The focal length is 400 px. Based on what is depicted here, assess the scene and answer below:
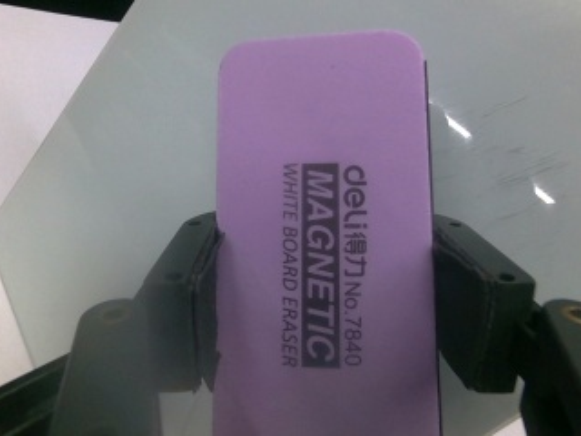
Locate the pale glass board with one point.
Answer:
(536,162)

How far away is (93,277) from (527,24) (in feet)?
0.626

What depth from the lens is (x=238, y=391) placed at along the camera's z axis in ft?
0.284

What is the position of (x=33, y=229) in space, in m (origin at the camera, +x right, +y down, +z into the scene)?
(-0.134, 0.006, 0.203)

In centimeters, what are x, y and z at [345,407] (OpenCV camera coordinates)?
(1.2, 4.0, 8.3)

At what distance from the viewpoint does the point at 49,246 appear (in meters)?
0.195

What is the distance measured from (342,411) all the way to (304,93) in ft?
0.227

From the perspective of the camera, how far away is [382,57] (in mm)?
86

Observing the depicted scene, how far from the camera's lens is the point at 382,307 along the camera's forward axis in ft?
0.274

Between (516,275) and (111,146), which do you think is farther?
(111,146)

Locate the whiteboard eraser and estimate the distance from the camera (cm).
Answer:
(325, 246), 8.6 cm

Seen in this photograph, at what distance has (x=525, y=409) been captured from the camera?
69 millimetres

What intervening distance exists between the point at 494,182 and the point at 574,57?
42 mm

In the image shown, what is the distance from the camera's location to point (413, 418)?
81 millimetres

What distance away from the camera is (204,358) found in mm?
77

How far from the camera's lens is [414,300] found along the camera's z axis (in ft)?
0.272

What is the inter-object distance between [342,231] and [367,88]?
3.2 cm

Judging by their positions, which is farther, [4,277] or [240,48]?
[4,277]

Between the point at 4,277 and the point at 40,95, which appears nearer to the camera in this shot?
the point at 4,277
